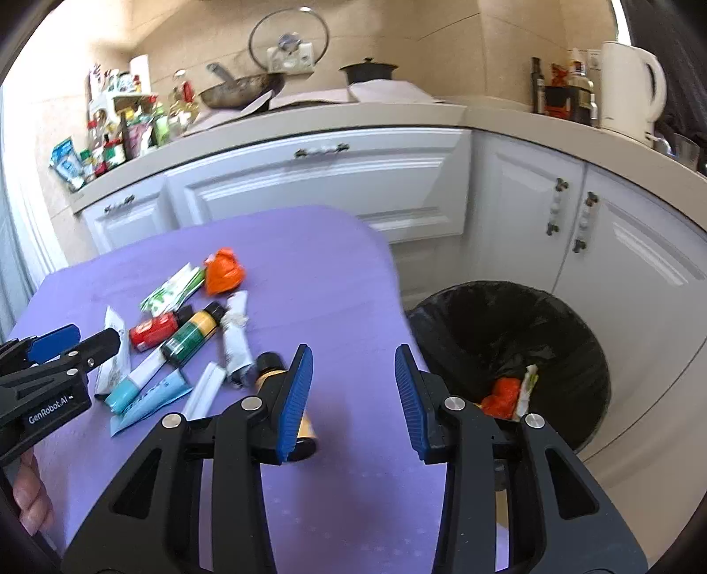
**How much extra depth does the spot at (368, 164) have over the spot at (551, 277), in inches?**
5.2 inches

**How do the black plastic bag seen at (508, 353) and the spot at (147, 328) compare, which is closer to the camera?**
The spot at (147, 328)

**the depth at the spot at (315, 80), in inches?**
35.9 inches

